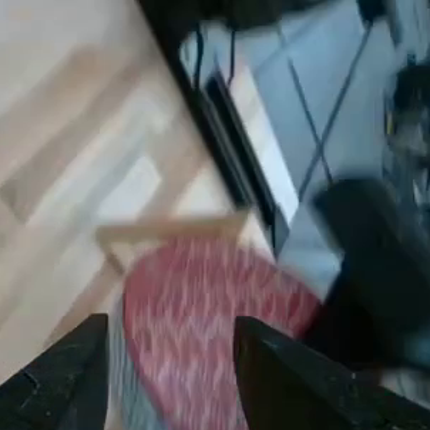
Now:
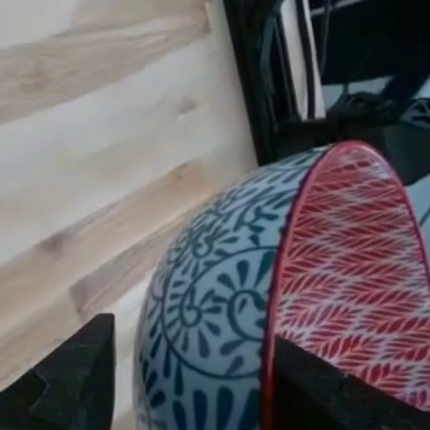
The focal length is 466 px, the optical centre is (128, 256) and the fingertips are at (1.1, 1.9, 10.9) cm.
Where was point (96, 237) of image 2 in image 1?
[10, 136]
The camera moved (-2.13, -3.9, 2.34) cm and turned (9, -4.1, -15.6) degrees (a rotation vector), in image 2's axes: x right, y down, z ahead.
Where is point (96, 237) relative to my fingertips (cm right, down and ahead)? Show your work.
Same point in image 1: (10, 136)
Lens distortion: small
With the camera's turn undone = (10, 136) rotated by (-9, 4.1, 15.6) degrees = (73, 190)
Parallax in y = 190 − 237 = -47 px
Pixels from centre = 190 − 256 = -66 px
Depth = (focal length × move down − pixels from centre × move ahead) ÷ parallax = (466 × (-3.9) − (-66) × 2.34) ÷ (-47) = (-1817.4 − (-154.44)) ÷ (-47) = -1662.96 ÷ (-47) = 35.4 cm
Right of the camera = (x − centre x) × depth ÷ focal length = (96 − 128) × 35.4 ÷ 466 = -2.4 cm
Down from the camera = (y − centre y) × depth ÷ focal length = (237 − 256) × 35.4 ÷ 466 = -1.4 cm
From the fingertips = (right, down, depth) − fingertips = (-2.4, -1.4, 35.4) − (1.1, 1.9, 10.9) = (-3.5, -3.3, 24.5) cm
Is that point where the fingertips would close? no
